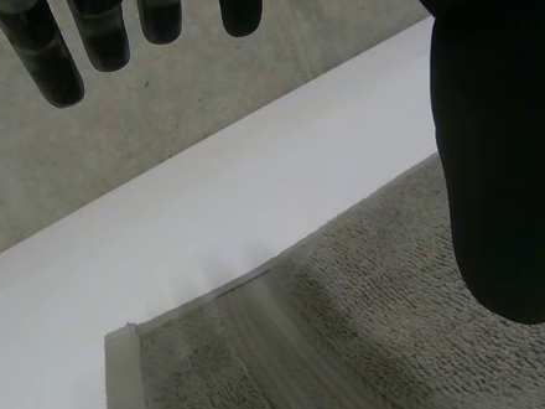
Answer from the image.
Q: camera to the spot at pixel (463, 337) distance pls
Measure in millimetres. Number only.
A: 194
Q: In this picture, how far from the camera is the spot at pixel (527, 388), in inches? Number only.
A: 6.5
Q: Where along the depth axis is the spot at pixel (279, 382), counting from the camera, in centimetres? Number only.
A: 21.5
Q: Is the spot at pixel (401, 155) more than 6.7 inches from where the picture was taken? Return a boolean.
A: true
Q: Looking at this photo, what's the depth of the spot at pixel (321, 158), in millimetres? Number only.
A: 426
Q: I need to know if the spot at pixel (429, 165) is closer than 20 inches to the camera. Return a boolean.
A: true
